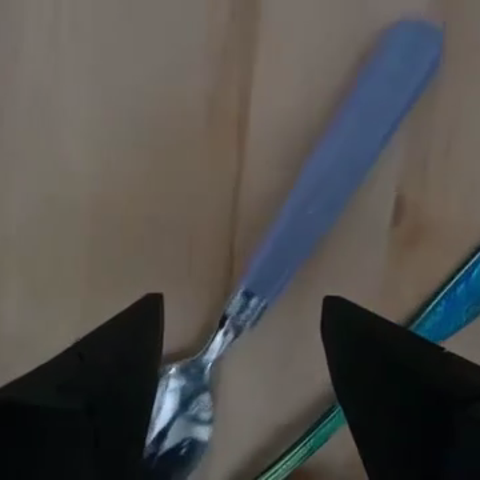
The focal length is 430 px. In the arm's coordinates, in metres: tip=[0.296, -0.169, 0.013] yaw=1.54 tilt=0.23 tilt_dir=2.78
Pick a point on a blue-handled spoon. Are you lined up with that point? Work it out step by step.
Blue-handled spoon: at (303, 224)
Going straight down, the gripper lands at: (238, 297)
Error right in the picture ≈ 0.018 m
Error up in the picture ≈ 0.023 m
Picture right, in the arm's axes = (cos(yaw), sin(yaw)) = (cos(1.54), sin(1.54)) = (0.031, 1.000)
Picture up, in the arm's axes = (-sin(yaw), cos(yaw)) = (-1.000, 0.031)
Move = error right × picture right + error up × picture up = 0.018 × (0.031, 1.000) + 0.023 × (-1.000, 0.031) = (-0.022, 0.019) m
Goal = tip + move = (0.296, -0.169) + (-0.022, 0.019) = (0.274, -0.150) m
Distance to move = √((-0.022)² + 0.019²) = 0.029 m
Lined up (within 0.02 m)? 0.029 ≥ 0.02, so no
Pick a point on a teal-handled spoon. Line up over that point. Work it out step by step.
Teal-handled spoon: at (475, 272)
Going straight down, the gripper lands at: (238, 297)
Error right in the picture ≈ 0.075 m
Error up in the picture ≈ 0.006 m
Picture right, in the arm's axes = (cos(yaw), sin(yaw)) = (cos(1.54), sin(1.54)) = (0.031, 1.000)
Picture up, in the arm's axes = (-sin(yaw), cos(yaw)) = (-1.000, 0.031)
Move = error right × picture right + error up × picture up = 0.075 × (0.031, 1.000) + 0.006 × (-1.000, 0.031) = (-0.004, 0.075) m
Goal = tip + move = (0.296, -0.169) + (-0.004, 0.075) = (0.292, -0.094) m
Distance to move = √((-0.004)² + 0.075²) = 0.075 m
Lined up before moving (within 0.02 m)? 0.075 ≥ 0.02, so no
